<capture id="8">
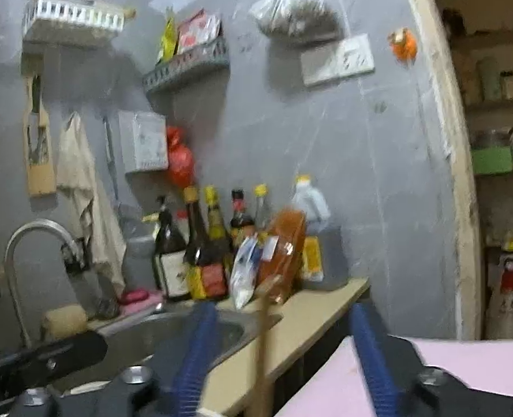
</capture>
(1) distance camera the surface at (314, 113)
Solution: 80.7 centimeters
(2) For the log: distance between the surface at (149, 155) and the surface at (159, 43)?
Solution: 41.7 centimeters
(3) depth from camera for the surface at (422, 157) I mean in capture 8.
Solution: 68.4 centimeters
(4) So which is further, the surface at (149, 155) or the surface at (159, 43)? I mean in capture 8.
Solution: The surface at (159, 43)
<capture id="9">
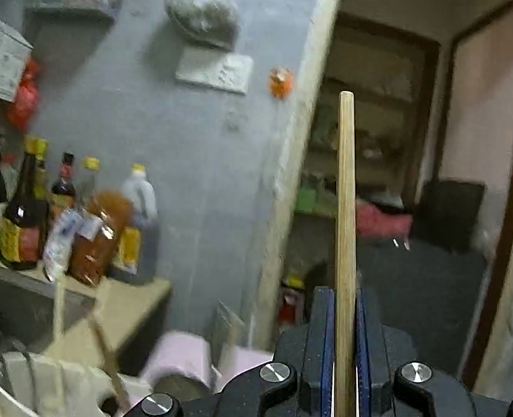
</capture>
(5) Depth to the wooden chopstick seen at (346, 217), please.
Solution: 14.2 centimeters
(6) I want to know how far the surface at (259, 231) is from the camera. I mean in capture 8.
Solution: 85.6 centimeters
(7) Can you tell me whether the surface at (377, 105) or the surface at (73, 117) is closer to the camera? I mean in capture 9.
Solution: The surface at (73, 117)
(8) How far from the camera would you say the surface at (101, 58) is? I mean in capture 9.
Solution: 86.2 centimeters
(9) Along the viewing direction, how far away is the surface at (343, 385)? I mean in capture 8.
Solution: 37.2 centimeters
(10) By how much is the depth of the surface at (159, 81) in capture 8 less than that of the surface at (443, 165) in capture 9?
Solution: 91.5 centimeters
